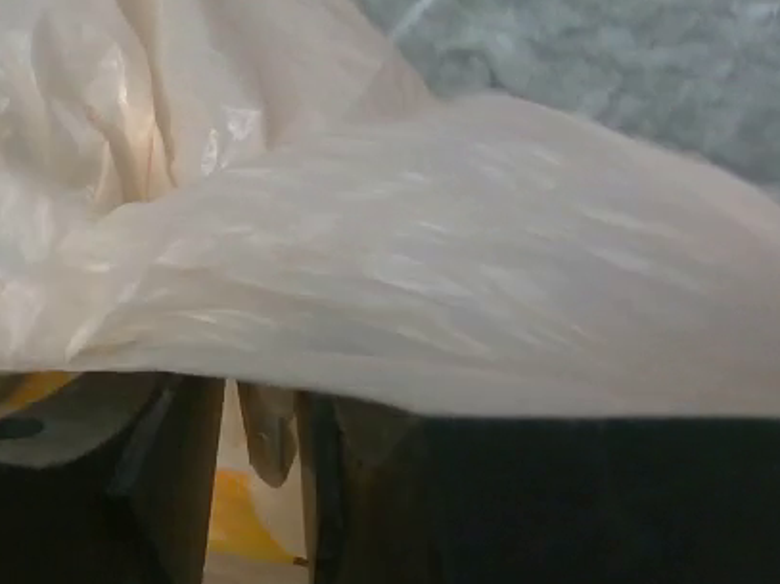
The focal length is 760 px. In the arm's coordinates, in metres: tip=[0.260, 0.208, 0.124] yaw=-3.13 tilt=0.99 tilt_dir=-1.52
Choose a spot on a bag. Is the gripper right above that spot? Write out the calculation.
Bag: at (137, 127)
Where the gripper would land: (293, 288)
Error right in the picture ≈ -0.029 m
Error up in the picture ≈ 0.037 m
Picture right, in the arm's axes = (cos(yaw), sin(yaw)) = (cos(-3.13), sin(-3.13)) = (-1.000, -0.012)
Picture up, in the arm's axes = (-sin(yaw), cos(yaw)) = (0.012, -1.000)
Move = error right × picture right + error up × picture up = -0.029 × (-1.000, -0.012) + 0.037 × (0.012, -1.000) = (0.029, -0.037) m
Goal = tip + move = (0.260, 0.208) + (0.029, -0.037) = (0.289, 0.171) m
Distance to move = √(0.029² + (-0.037)²) = 0.047 m
Lined up (within 0.02 m)? 0.047 ≥ 0.02, so no
